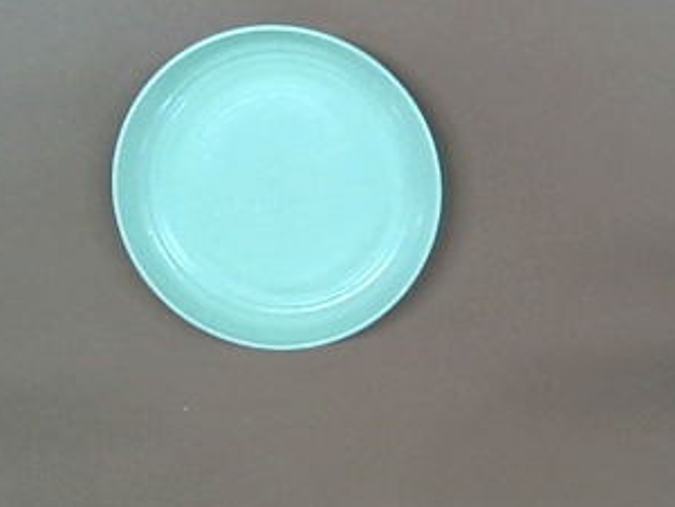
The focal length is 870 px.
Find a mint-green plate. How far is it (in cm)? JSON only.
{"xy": [279, 187], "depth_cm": 54.3}
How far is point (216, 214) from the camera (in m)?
0.545
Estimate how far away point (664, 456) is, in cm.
59.1
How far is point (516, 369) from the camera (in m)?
0.577
